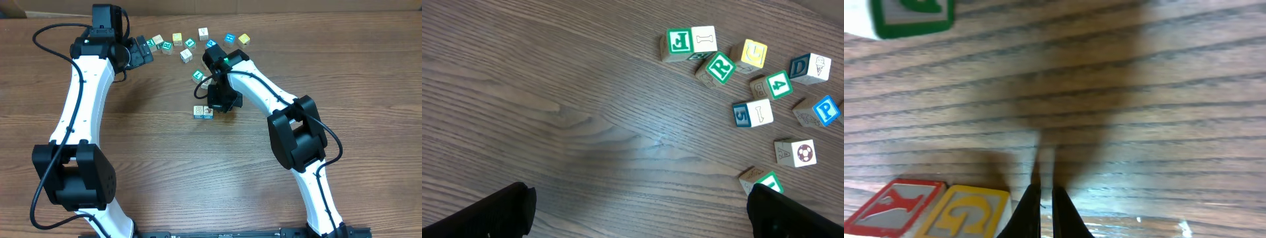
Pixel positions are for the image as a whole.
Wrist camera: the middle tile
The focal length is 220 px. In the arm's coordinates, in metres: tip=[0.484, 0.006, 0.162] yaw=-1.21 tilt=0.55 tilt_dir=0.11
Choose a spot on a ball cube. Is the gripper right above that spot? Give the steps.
Ball cube: at (803, 153)
Spot straight below the gripper: (612, 157)
Offset right in the picture: about 0.231 m
Offset up in the picture: about 0.006 m
Picture right, in the arm's axes = (cos(yaw), sin(yaw)) = (cos(-1.21), sin(-1.21)) = (0.353, -0.936)
Picture up, in the arm's axes = (-sin(yaw), cos(yaw)) = (0.936, 0.353)
Move = offset right * picture right + offset up * picture up = 0.231 * (0.353, -0.936) + 0.006 * (0.936, 0.353) = (0.087, -0.214) m
New position = tip + move = (0.484, 0.006) + (0.087, -0.214) = (0.571, -0.208) m
Distance to move = sqrt(0.087^2 + (-0.214)^2) = 0.231 m
Lined up (within 0.02 m)? 0.231 >= 0.02, so no
